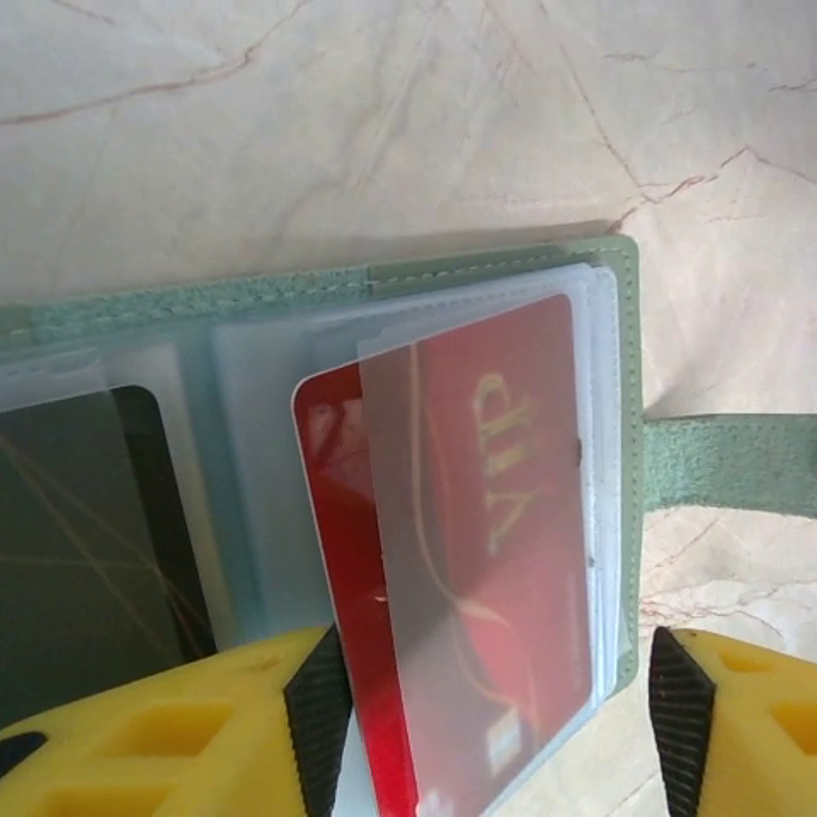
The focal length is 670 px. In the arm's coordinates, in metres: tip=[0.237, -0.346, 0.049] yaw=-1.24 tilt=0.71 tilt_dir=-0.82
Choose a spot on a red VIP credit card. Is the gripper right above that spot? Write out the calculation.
Red VIP credit card: pixel (474, 513)
Where the gripper would land: (444, 624)
Error right in the picture ≈ 0.006 m
Error up in the picture ≈ 0.017 m
Picture right, in the arm's axes = (cos(yaw), sin(yaw)) = (cos(-1.24), sin(-1.24)) = (0.325, -0.946)
Picture up, in the arm's axes = (-sin(yaw), cos(yaw)) = (0.946, 0.325)
Move = error right · picture right + error up · picture up = 0.006 · (0.325, -0.946) + 0.017 · (0.946, 0.325) = (0.018, 0.000) m
Target = tip + move = (0.237, -0.346) + (0.018, 0.000) = (0.255, -0.346) m
Distance to move = √(0.018² + 0.000²) = 0.018 m
Lined up (within 0.02 m)? 0.018 < 0.02, so yes
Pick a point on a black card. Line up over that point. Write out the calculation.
Black card: pixel (63, 545)
Where the gripper would land: (444, 624)
Error right in the picture ≈ -0.048 m
Error up in the picture ≈ 0.022 m
Picture right, in the arm's axes = (cos(yaw), sin(yaw)) = (cos(-1.24), sin(-1.24)) = (0.325, -0.946)
Picture up, in the arm's axes = (-sin(yaw), cos(yaw)) = (0.946, 0.325)
Move = error right · picture right + error up · picture up = -0.048 · (0.325, -0.946) + 0.022 · (0.946, 0.325) = (0.005, 0.053) m
Target = tip + move = (0.237, -0.346) + (0.005, 0.053) = (0.242, -0.293) m
Distance to move = √(0.005² + 0.053²) = 0.053 m
Lined up already (within 0.02 m)? 0.053 ≥ 0.02, so no
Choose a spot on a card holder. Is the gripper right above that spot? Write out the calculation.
Card holder: pixel (474, 281)
Where the gripper would land: (444, 624)
Error right in the picture ≈ 0.016 m
Error up in the picture ≈ 0.053 m
Picture right, in the arm's axes = (cos(yaw), sin(yaw)) = (cos(-1.24), sin(-1.24)) = (0.325, -0.946)
Picture up, in the arm's axes = (-sin(yaw), cos(yaw)) = (0.946, 0.325)
Move = error right · picture right + error up · picture up = 0.016 · (0.325, -0.946) + 0.053 · (0.946, 0.325) = (0.055, 0.002) m
Target = tip + move = (0.237, -0.346) + (0.055, 0.002) = (0.292, -0.344) m
Distance to move = √(0.055² + 0.002²) = 0.055 m
Lined up (within 0.02 m)? 0.055 ≥ 0.02, so no
